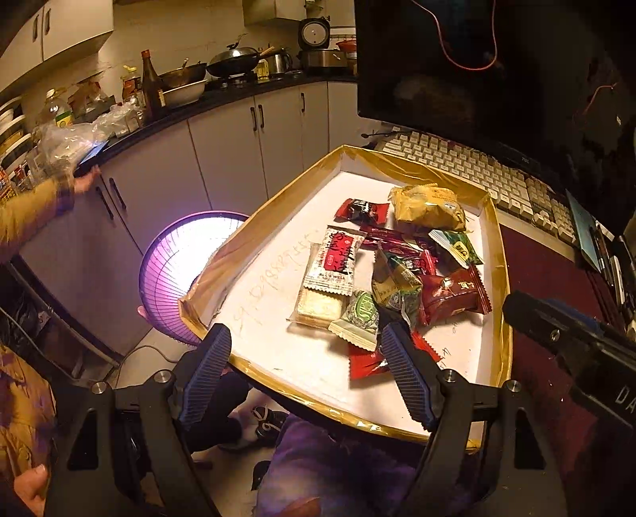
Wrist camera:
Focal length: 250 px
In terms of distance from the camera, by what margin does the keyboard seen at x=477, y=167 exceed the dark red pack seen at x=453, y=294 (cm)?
~16.1 centimeters
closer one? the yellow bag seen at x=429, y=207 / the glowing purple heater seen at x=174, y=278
the yellow bag
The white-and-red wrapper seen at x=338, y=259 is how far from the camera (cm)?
~20.0 centimeters
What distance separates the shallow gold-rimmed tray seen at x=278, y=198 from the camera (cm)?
~23.7 centimeters
